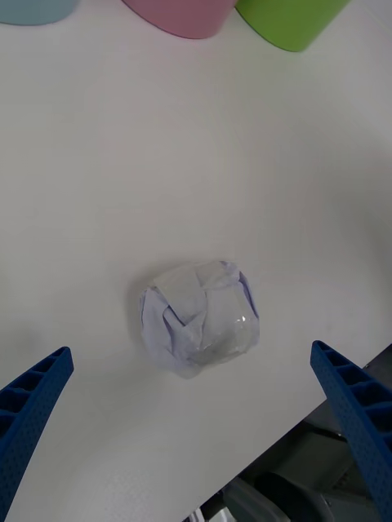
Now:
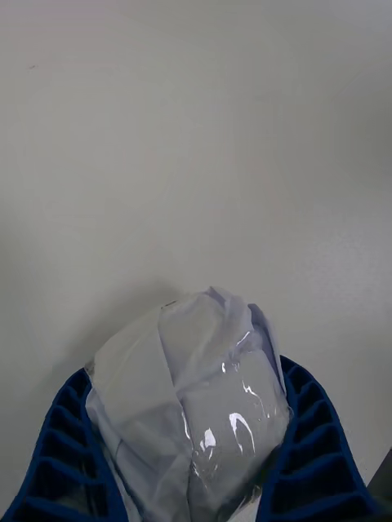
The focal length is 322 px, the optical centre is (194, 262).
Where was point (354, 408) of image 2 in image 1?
[291, 376]
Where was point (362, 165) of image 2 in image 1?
[326, 225]
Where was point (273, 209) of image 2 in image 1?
[262, 239]
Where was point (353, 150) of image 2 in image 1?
[322, 213]
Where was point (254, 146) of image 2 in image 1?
[257, 197]
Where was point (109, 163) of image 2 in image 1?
[168, 188]
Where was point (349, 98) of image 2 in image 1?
[326, 179]
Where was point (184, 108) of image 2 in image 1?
[217, 164]
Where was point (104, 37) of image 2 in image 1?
[177, 113]
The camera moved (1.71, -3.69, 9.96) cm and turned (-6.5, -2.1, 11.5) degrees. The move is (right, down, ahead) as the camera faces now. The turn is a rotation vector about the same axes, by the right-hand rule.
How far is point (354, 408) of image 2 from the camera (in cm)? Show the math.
Match in image 1: (291, 376)
Lens distortion: small
Corrected for the turn = (291, 376) rotated by (6.5, 2.1, -11.5) degrees = (318, 316)
Parallax in y = 316 - 408 = -92 px
Pixels from centre = 316 - 262 = 54 px
Depth = (focal length * move down - pixels from centre * move ahead) / parallax = (322 * (-3.69) - 54 * 9.96) / (-92) = (-1188.18 - 537.84) / (-92) = -1726.02 / (-92) = 18.8 cm
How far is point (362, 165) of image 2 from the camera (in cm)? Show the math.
Match in image 1: (326, 225)
Lens distortion: small
Corrected for the turn = (326, 225) rotated by (6.5, 2.1, -11.5) degrees = (329, 159)
Parallax in x = 329 - 362 = -33 px
Pixels from centre = 329 - 194 = 135 px
Depth = (focal length * move right - pixels from centre * move ahead) / parallax = (322 * 1.71 - 135 * 9.96) / (-33) = (550.62 - 1344.6) / (-33) = -793.98 / (-33) = 24.1 cm
